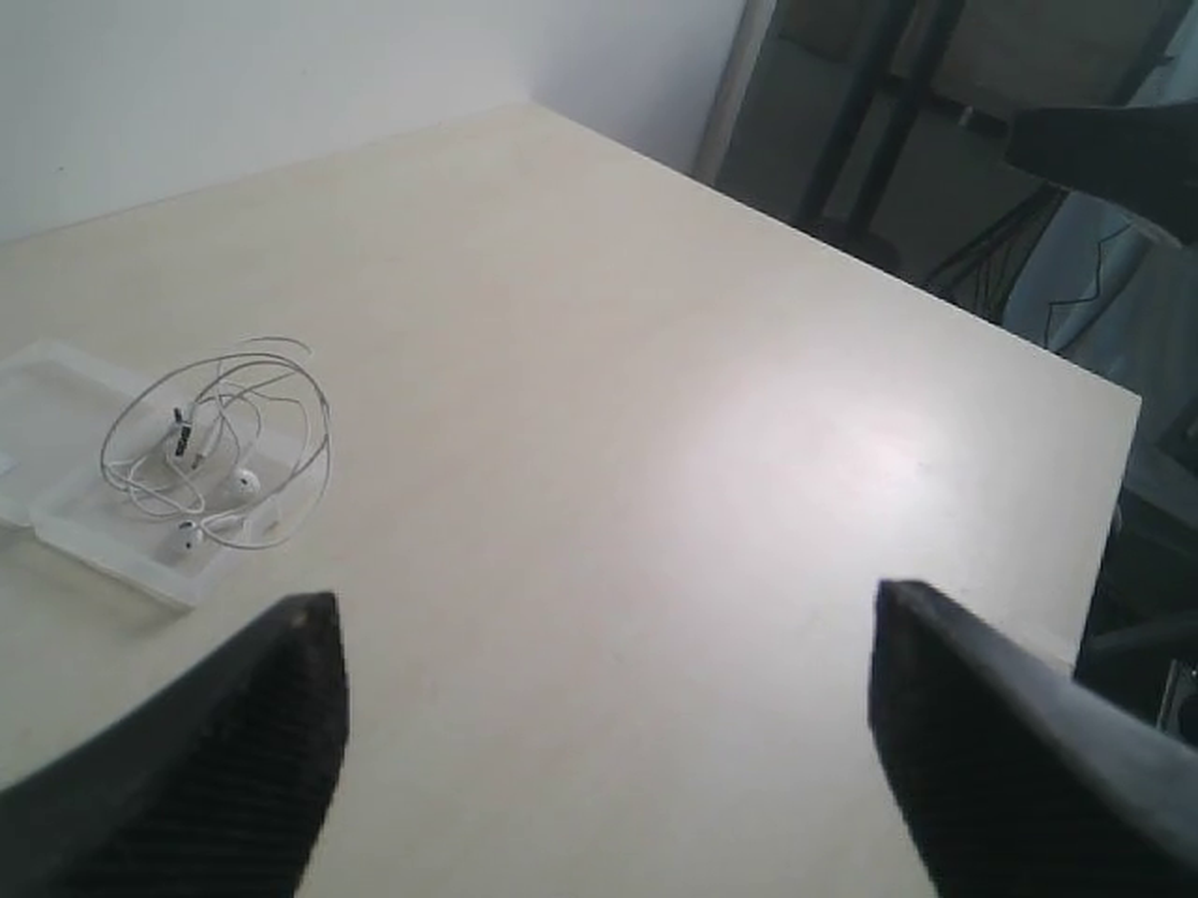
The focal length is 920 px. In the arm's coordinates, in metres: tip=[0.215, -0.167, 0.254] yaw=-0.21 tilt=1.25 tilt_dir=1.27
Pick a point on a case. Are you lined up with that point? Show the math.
Case: at (57, 491)
Where the gripper would land if it went straight down: below the image
Error right in the image ~ -0.200 m
Error up in the image ~ 0.256 m
Image right, in the arm's axes = (cos(yaw), sin(yaw)) = (cos(-0.21), sin(-0.21)) = (0.978, -0.208)
Image up, in the arm's axes = (-sin(yaw), cos(yaw)) = (0.208, 0.978)
Move = error right * image right + error up * image up = -0.200 * (0.978, -0.208) + 0.256 * (0.208, 0.978) = (-0.142, 0.292) m
New position = tip + move = (0.215, -0.167) + (-0.142, 0.292) = (0.073, 0.125) m
Distance to move = sqrt((-0.142)**2 + 0.292**2) = 0.325 m
Lined up (within 0.02 m)? 0.325 >= 0.02, so no
